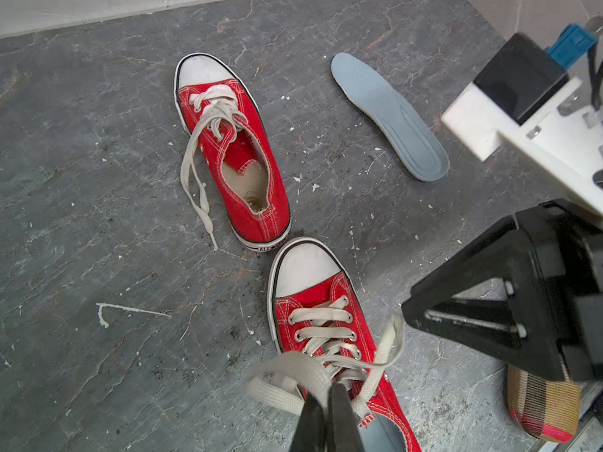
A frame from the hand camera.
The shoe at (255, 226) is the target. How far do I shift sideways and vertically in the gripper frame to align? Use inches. left 2.7; down 0.9
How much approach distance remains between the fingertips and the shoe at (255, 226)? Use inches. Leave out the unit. 7.5
